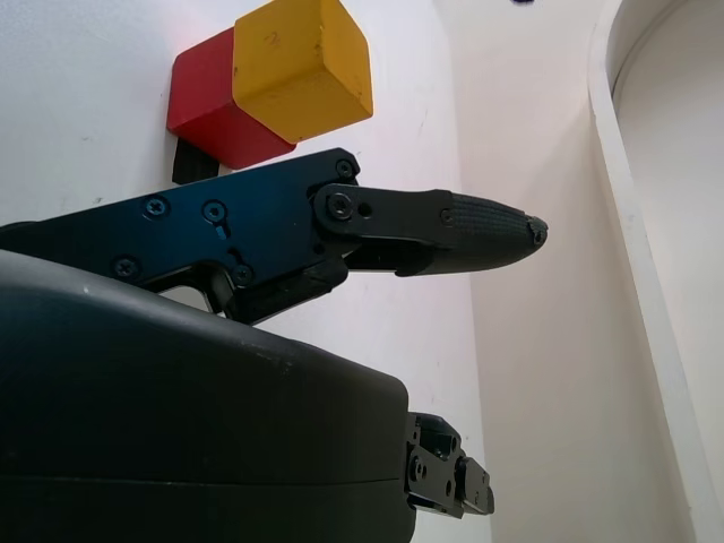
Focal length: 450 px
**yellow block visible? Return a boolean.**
true

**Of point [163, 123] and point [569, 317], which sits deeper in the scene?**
point [569, 317]

